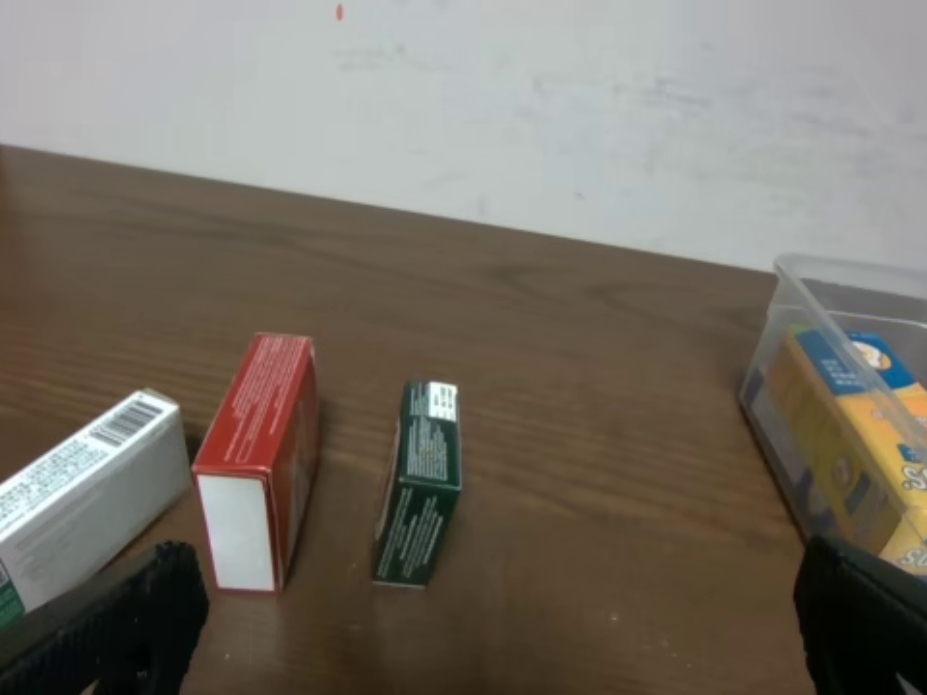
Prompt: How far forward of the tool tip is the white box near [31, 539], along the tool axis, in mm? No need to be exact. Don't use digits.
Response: Ninety-six millimetres.

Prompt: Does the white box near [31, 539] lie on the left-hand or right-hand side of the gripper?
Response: Left.

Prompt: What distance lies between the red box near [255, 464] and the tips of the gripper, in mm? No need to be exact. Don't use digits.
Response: One hundred fifty-one millimetres.

